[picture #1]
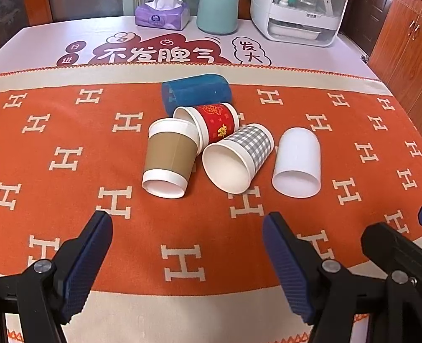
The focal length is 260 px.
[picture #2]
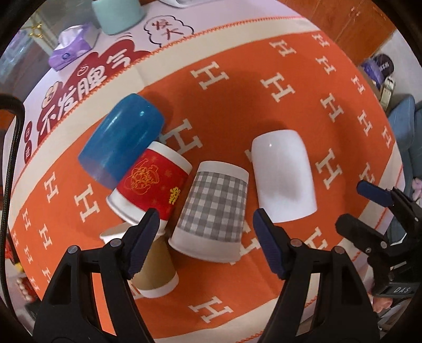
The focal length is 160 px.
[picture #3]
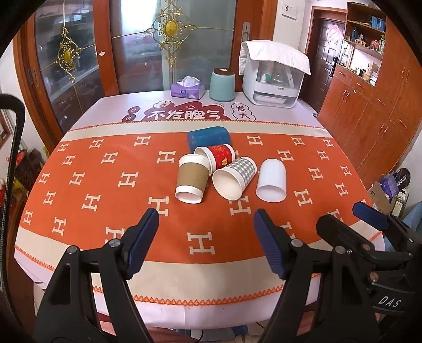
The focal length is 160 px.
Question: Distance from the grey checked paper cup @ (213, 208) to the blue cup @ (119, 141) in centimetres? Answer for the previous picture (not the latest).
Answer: About 11.5 cm apart.

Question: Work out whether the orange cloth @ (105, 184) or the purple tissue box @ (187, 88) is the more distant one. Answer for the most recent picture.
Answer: The more distant is the purple tissue box.

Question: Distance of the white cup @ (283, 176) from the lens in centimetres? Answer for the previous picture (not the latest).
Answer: 14.3 cm.

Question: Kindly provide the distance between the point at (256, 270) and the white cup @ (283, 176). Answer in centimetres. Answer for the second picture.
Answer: approx 13.5 cm

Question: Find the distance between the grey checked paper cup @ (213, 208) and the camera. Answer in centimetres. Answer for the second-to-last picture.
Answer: The camera is 13.2 cm from the grey checked paper cup @ (213, 208).

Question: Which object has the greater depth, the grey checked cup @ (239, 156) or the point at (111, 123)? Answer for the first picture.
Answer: The point at (111, 123), it's more distant.

